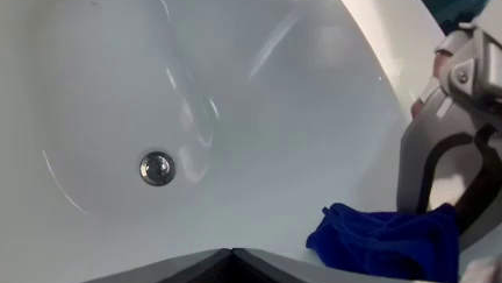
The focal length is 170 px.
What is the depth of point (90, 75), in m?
0.298
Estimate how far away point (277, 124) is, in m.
0.310
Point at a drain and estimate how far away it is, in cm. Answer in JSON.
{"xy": [156, 167], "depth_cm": 33.2}
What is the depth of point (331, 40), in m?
0.219
